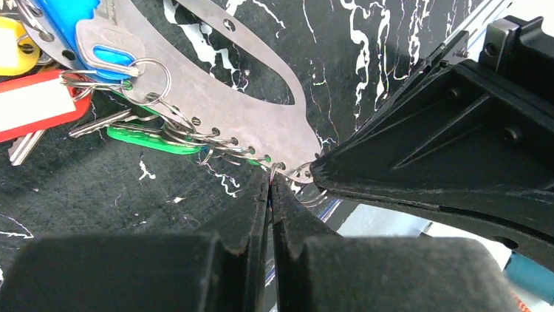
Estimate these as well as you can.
Operator: Tapping the red tag near (18,106) on its right edge sends it which way, away from the centre or toward the centre of the image?
Options: toward the centre | away from the centre
Robot: away from the centre
Operator: If the red tag near (18,106) were pushed farther away from the gripper in the camera view, which side of the gripper would it end up on, right or left?
Options: left | right
Robot: left
